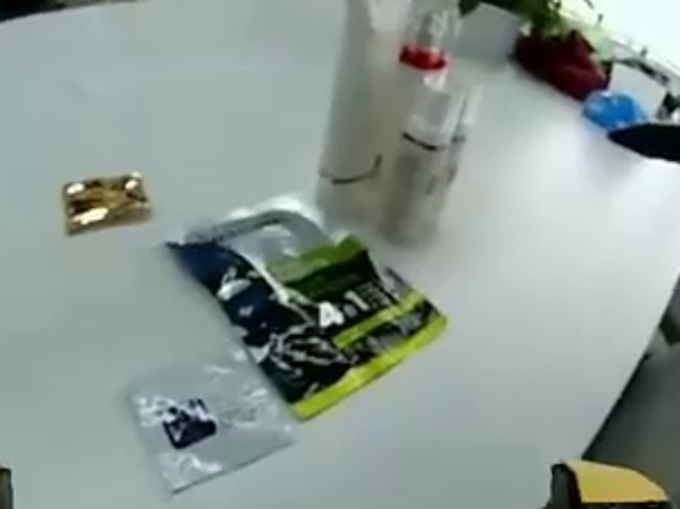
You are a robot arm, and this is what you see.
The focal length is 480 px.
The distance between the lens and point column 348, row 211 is 35.5 cm.
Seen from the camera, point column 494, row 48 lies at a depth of 97.0 cm.
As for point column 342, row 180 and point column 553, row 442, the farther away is point column 342, row 180.
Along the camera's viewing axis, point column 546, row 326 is 31.1 cm out.
